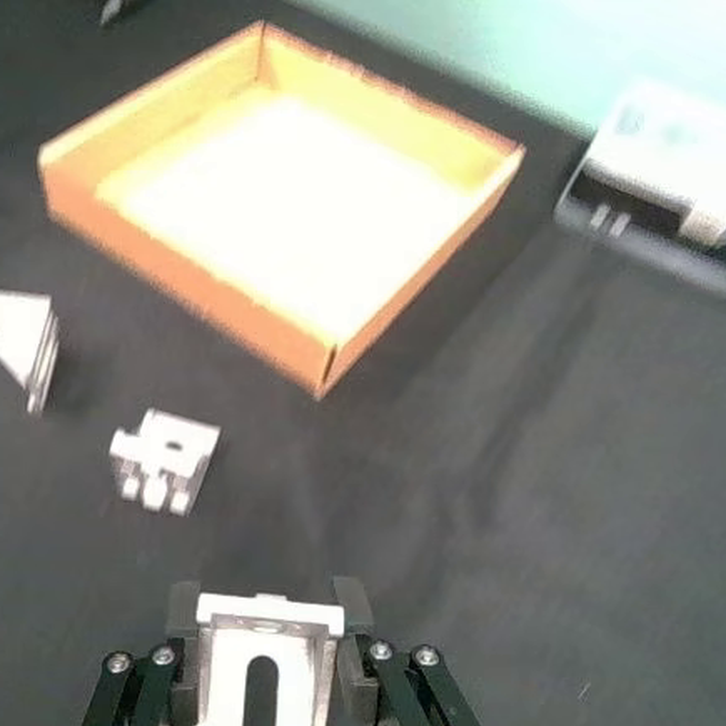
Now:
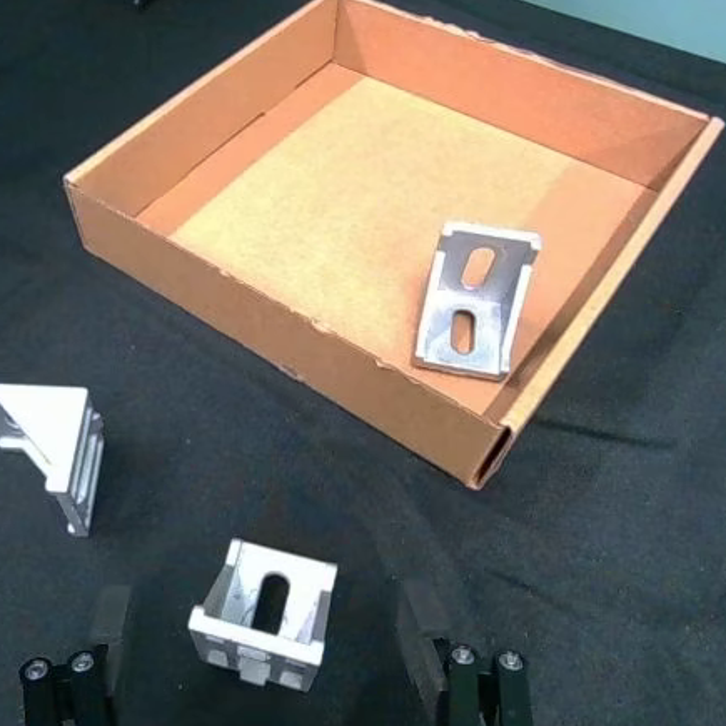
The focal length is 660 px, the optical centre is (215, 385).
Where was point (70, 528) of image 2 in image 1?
[30, 403]
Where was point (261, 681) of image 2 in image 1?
[159, 503]
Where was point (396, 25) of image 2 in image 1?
[304, 62]
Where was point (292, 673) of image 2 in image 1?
[179, 491]
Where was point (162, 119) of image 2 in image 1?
[116, 115]
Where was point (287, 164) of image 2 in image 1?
[213, 158]
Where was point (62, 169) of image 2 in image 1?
[36, 150]
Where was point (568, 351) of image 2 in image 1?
[384, 297]
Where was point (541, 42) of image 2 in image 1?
[422, 80]
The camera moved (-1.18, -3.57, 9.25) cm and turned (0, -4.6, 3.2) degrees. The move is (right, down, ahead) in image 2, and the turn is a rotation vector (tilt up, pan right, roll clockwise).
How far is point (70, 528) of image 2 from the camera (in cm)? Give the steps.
Same point in image 1: (30, 403)
Lens distortion: small
Corrected for the turn = (30, 403) rotated by (0, 4.6, -3.2) degrees = (87, 411)
Parallax in y = 411 - 528 = -117 px
Pixels from centre = 411 - 385 = 26 px
Depth = (focal length · move down - pixels from centre · move ahead) / parallax = (660 · (-3.57) - 26 · 9.25) / (-117) = (-2356.2 - 240.5) / (-117) = -2596.7 / (-117) = 22.2 cm
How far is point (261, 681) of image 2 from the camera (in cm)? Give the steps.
Same point in image 1: (159, 503)
Lens distortion: small
Corrected for the turn = (159, 503) rotated by (0, 4.6, -3.2) degrees = (219, 504)
Parallax in y = 504 - 681 = -177 px
Pixels from centre = 504 - 385 = 119 px
Depth = (focal length · move down - pixels from centre · move ahead) / parallax = (660 · (-3.57) - 119 · 9.25) / (-177) = (-2356.2 - 1100.75) / (-177) = -3456.95 / (-177) = 19.5 cm
